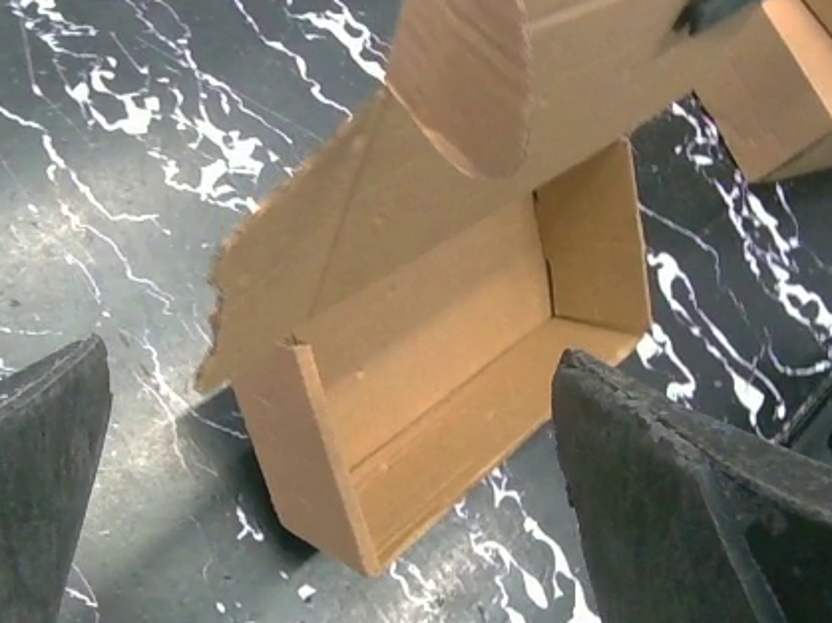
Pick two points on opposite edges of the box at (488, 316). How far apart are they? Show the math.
Physical size ~ 19.5 cm
Opposite edges: (275, 504), (634, 189)
Size in pixels = sqrt((634 - 275)**2 + (504 - 189)**2) = 478 px
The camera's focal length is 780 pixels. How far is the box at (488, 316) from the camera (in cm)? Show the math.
Distance from the camera = focal length * physical size / size in pixels = 780 * 19.5 / 478 = 31.8 cm
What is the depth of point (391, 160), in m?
0.177
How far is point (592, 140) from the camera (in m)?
0.283
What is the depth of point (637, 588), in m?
0.105
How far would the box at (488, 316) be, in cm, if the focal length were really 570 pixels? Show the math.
Distance from the camera = focal length * physical size / size in pixels = 570 * 19.5 / 478 = 23.3 cm
